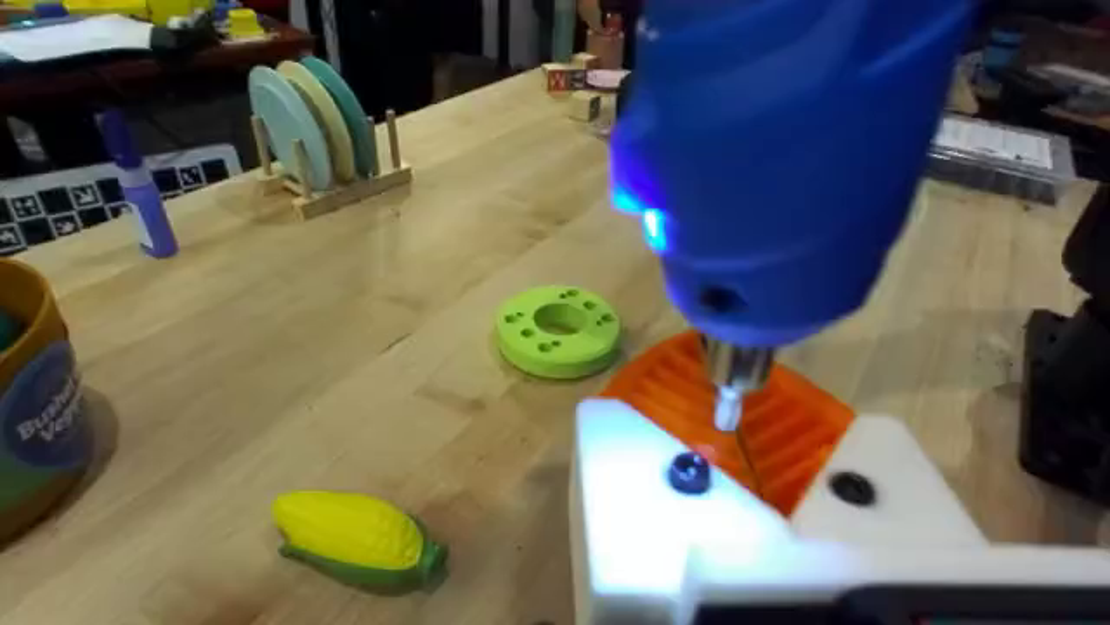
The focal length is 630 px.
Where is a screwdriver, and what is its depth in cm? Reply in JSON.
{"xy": [781, 158], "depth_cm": 8.1}
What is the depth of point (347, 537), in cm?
29.4
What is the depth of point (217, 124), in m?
1.451
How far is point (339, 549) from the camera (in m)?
0.292
